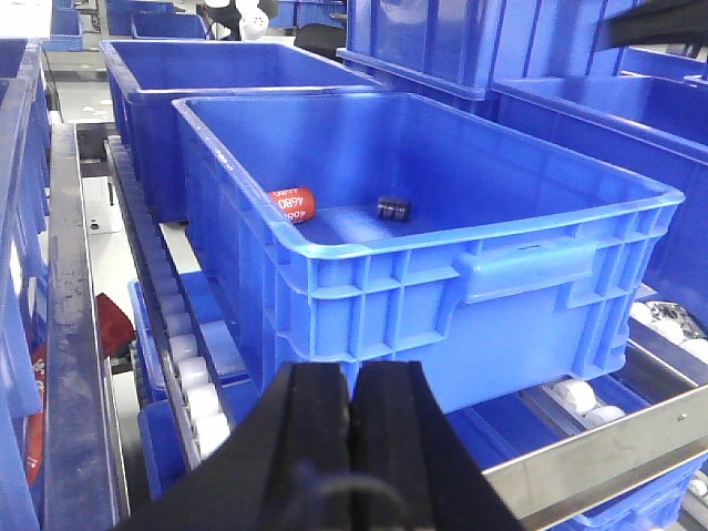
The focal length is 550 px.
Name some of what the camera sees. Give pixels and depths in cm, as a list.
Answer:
- small dark cylinder (392,207): 74.4 cm
- large blue bin (464,261): 33.9 cm
- orange-red cylindrical capacitor (293,203): 69.2 cm

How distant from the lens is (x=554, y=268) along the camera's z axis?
371 mm

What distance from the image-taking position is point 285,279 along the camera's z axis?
1.062 feet

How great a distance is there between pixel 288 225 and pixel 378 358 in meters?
0.10

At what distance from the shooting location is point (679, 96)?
0.89 m

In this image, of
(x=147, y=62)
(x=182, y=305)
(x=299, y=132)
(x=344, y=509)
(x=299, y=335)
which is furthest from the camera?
(x=147, y=62)

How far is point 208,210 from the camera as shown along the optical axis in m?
0.53

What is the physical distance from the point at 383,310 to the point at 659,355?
1.191 ft

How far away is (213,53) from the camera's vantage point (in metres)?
1.00

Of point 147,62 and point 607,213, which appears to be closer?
point 607,213

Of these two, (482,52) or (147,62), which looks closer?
(482,52)

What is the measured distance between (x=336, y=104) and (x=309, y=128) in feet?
0.15

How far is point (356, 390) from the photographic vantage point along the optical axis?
105mm

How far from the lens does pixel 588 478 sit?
0.43 m

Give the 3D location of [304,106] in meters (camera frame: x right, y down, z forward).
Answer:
(-0.064, -0.202, 0.691)

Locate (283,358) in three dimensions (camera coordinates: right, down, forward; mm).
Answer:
(-50, 65, 384)

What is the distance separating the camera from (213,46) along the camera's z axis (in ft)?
3.25

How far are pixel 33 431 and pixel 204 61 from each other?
2.651ft
